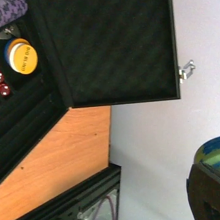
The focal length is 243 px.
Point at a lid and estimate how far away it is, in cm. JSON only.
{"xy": [102, 22], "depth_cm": 38.3}
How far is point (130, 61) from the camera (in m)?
0.41
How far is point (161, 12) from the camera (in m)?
0.35
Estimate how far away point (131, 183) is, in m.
0.74
